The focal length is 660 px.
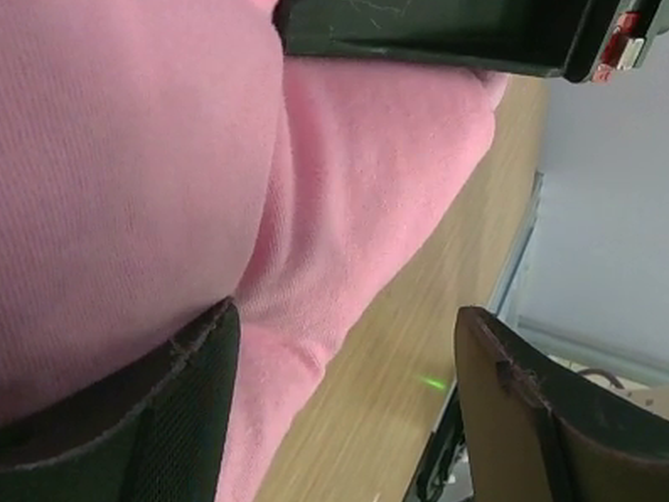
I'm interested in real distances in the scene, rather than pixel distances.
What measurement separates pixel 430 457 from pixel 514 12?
47.2 centimetres

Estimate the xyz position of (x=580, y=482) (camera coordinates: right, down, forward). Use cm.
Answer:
(2.5, 2.4, 6.7)

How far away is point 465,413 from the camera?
13.0cm

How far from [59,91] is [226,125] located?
0.111ft

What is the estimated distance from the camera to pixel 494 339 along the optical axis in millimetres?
113

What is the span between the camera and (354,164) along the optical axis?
16.0 centimetres

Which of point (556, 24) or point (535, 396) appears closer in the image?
point (535, 396)

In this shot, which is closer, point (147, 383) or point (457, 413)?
point (147, 383)

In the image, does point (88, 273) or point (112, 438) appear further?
point (88, 273)

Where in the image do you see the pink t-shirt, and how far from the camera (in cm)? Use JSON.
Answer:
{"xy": [42, 103], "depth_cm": 9.7}

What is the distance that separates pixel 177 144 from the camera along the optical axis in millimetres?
118

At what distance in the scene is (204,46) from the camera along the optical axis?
0.117 m

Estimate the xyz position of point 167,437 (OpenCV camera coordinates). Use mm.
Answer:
(-23, 26, 94)

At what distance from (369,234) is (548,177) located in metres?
0.679

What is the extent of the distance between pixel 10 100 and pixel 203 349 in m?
0.049

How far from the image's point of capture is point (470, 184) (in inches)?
17.23

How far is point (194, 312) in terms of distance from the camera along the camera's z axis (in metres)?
0.132

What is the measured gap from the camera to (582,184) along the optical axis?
77.6 centimetres
